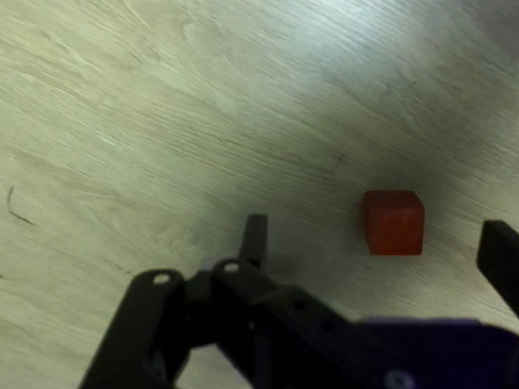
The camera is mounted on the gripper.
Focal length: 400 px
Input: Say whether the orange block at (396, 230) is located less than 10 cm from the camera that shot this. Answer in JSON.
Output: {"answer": false}
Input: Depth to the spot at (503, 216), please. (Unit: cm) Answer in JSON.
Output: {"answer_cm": 30.9}
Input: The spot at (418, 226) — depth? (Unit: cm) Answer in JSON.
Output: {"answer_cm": 27.8}
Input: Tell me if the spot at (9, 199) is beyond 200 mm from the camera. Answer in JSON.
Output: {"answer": true}
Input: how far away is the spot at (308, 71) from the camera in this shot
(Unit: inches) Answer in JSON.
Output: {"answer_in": 11.8}
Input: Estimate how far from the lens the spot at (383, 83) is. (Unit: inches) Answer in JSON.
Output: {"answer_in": 11.5}
